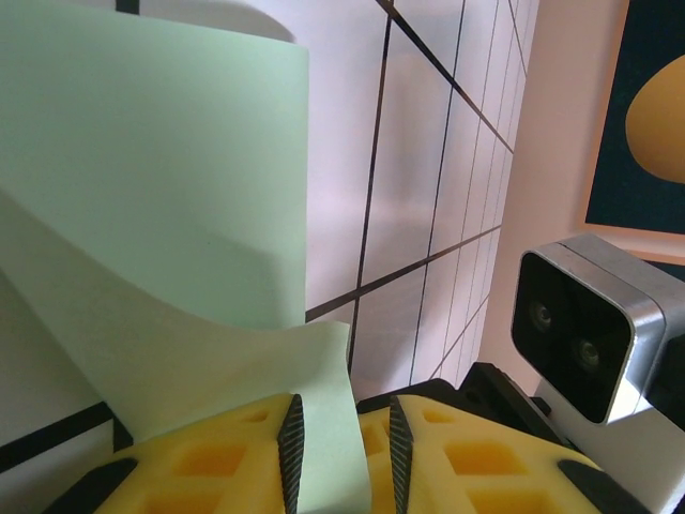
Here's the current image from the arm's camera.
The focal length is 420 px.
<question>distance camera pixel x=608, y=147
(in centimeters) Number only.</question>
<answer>59.3</answer>
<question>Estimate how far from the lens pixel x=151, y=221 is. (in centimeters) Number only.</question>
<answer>7.1</answer>
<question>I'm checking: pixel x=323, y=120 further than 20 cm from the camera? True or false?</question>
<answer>false</answer>
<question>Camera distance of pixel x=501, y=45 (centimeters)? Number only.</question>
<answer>35.0</answer>
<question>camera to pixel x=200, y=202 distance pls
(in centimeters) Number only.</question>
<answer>8.0</answer>
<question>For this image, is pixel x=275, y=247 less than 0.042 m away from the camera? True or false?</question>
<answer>false</answer>
